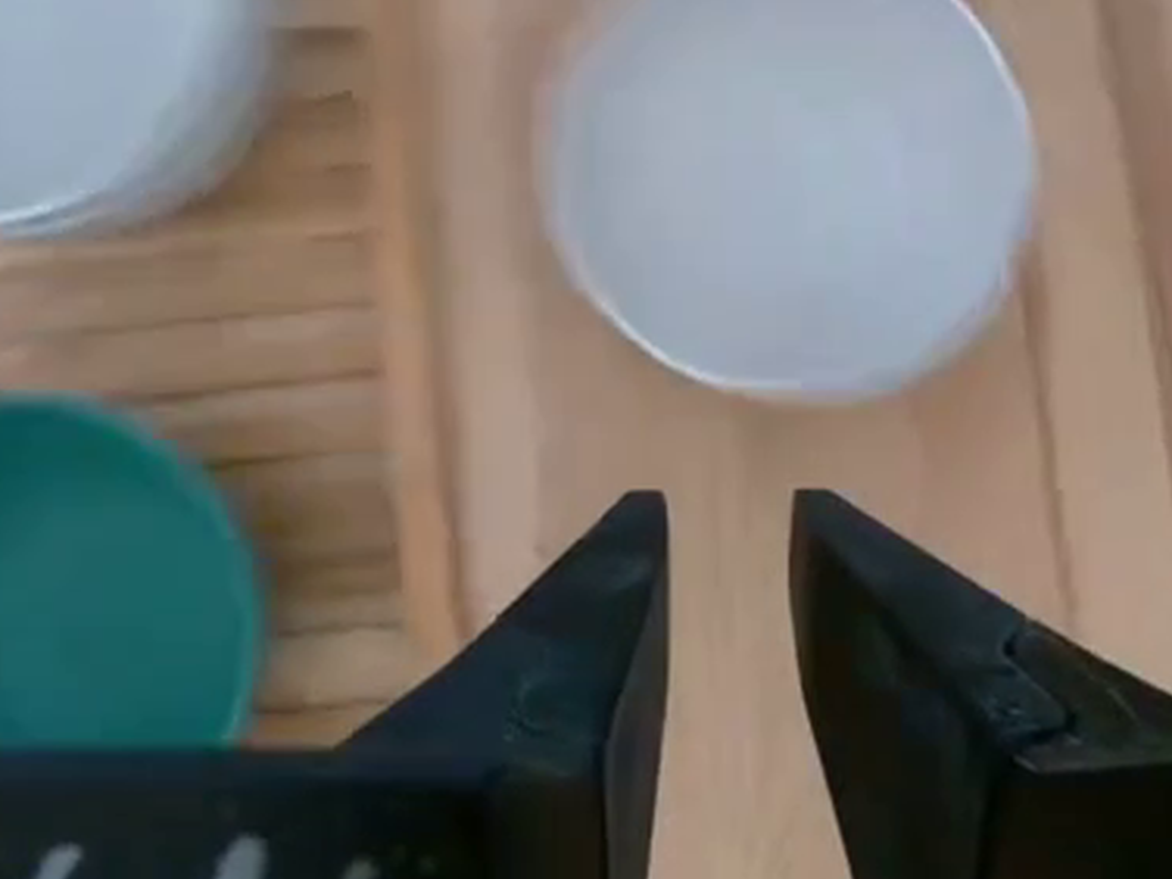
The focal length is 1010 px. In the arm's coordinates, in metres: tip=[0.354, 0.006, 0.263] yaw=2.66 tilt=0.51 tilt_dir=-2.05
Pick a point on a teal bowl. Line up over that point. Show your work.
Teal bowl: pixel (7, 575)
Going straight down, the gripper lands at: (693, 531)
Offset right in the picture: about -0.238 m
Offset up in the picture: about -0.016 m
Picture right, in the arm's axes = (cos(yaw), sin(yaw)) = (cos(2.66), sin(2.66)) = (-0.886, 0.463)
Picture up, in the arm's axes = (-sin(yaw), cos(yaw)) = (-0.463, -0.886)
Move = offset right * picture right + offset up * picture up = -0.238 * (-0.886, 0.463) + (-0.016) * (-0.463, -0.886) = (0.218, -0.096) m
New position = tip + move = (0.354, 0.006) + (0.218, -0.096) = (0.572, -0.090) m
Length of the move = sqrt(0.218^2 + (-0.096)^2) = 0.238 m
Lined up already (within 0.02 m)? 0.238 >= 0.02, so no
